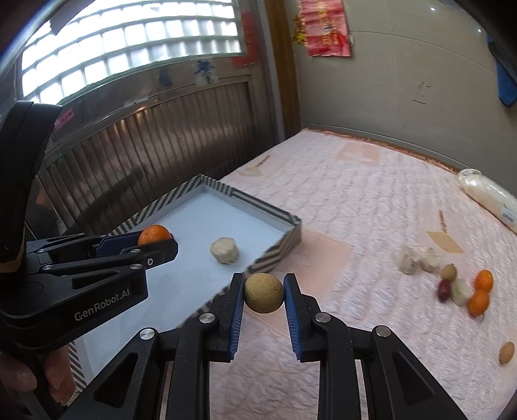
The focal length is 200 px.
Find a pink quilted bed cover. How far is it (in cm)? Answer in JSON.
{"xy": [363, 200], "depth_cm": 28.9}
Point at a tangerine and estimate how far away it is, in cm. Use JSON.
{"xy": [153, 234], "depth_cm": 15.1}
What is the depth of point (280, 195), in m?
0.33
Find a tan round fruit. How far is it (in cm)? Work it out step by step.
Location: (262, 289)
Opposite edges: (263, 273), (263, 313)
Size in the image = 313 - 273 = 40 px
Actual size ≈ 2.3 cm
Depth = focal length × actual size / size in the image = 200 × 2.3 / 40 = 11.5 cm
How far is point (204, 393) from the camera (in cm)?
4.4
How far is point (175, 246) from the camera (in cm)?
15.5
